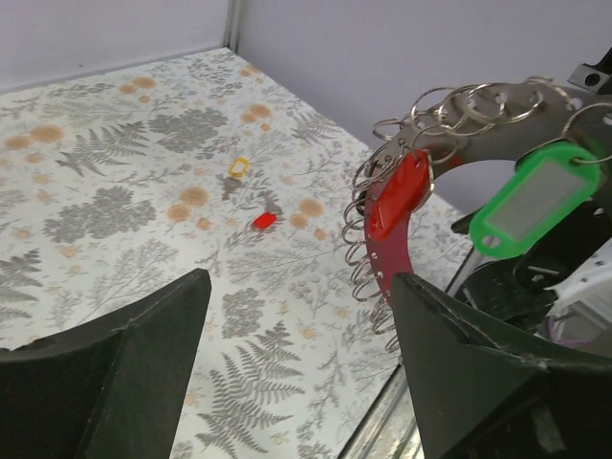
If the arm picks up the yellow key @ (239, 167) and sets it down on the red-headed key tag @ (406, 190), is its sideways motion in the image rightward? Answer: yes
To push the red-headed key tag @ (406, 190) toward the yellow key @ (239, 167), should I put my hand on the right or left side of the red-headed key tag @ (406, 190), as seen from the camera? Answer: right
